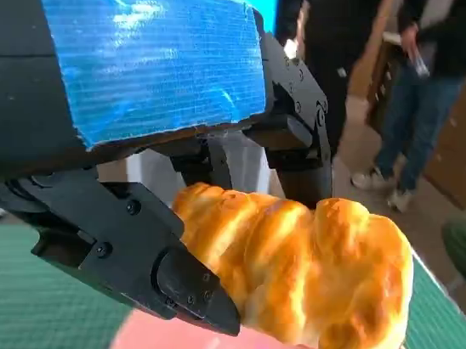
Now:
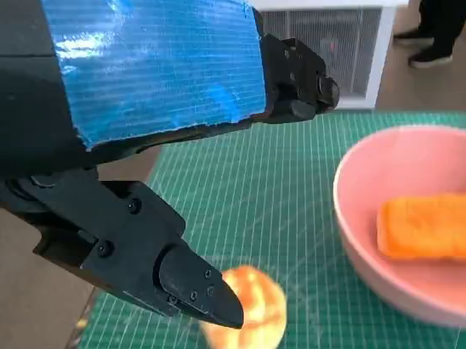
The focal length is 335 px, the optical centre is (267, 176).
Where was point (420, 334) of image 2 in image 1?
out of view
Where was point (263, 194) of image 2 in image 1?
[56, 342]
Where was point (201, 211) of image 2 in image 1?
out of view
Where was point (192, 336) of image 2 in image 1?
out of view
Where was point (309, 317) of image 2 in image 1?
out of view
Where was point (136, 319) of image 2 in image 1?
out of view
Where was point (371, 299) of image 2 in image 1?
out of view
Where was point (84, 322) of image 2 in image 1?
out of view
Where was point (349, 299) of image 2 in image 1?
out of view
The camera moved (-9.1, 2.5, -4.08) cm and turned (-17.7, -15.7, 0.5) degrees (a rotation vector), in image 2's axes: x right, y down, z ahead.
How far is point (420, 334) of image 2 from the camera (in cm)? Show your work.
Same point in image 1: out of view, so can't triangulate
Estimated depth ≈ 28.7 cm
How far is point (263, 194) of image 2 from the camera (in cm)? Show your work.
Same point in image 1: (56, 342)
Lens distortion: small
Without the rotation = (56, 342) rotated by (17.7, 15.7, -0.5) degrees = (181, 217)
Disparity in x = 181 − 263 = -82 px
Pixels from centre = 181 − 267 = -86 px
Depth = (focal length × move right − pixels from centre × move ahead) / disparity = (335 × (-9.1) − (-86) × (-4.08)) / (-82) = (-3048.5 − 350.88) / (-82) = -3399.38 / (-82) = 41.5 cm
